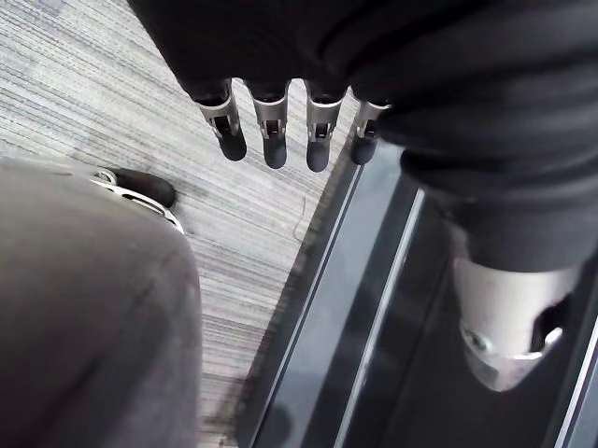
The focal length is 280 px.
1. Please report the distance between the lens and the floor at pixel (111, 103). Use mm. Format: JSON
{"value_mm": 497}
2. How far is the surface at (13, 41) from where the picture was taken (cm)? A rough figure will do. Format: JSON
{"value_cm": 43}
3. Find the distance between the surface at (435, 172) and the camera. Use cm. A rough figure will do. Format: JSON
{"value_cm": 7}
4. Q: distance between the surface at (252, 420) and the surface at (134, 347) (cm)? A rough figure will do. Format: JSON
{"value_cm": 54}
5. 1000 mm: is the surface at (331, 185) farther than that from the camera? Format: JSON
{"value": false}
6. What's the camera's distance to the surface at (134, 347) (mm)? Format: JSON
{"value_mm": 126}
